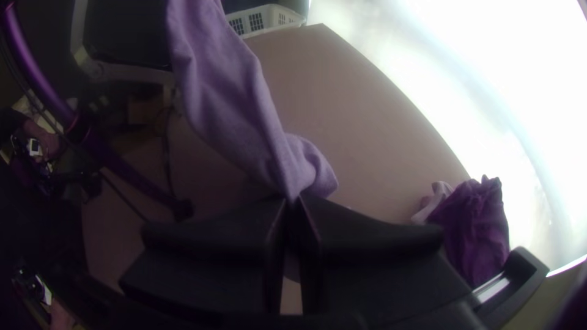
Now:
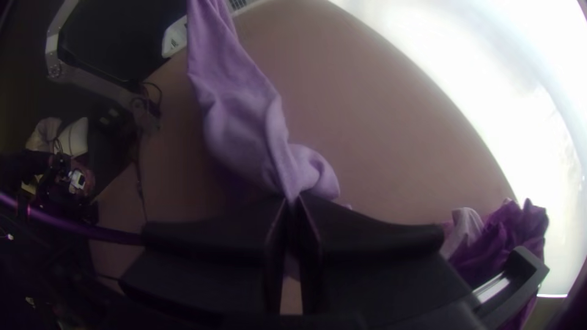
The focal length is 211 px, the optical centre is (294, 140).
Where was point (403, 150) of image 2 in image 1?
[395, 147]
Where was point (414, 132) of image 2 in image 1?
[402, 137]
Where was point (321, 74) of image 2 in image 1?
[338, 92]
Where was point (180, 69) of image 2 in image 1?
hidden
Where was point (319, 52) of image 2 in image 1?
[336, 76]
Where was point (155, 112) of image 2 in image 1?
hidden
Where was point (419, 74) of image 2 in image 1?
[406, 101]
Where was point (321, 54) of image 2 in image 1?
[338, 77]
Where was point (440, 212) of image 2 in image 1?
[422, 190]
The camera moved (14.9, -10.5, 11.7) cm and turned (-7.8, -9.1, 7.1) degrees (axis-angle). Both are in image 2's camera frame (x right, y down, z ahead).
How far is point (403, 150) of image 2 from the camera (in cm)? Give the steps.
Same point in image 1: (395, 147)
Lens distortion: too large to triangulate
Depth ≈ 35.3 cm
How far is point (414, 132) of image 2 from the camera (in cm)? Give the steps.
Same point in image 1: (402, 137)
Lens distortion: too large to triangulate
Depth ≈ 36.1 cm
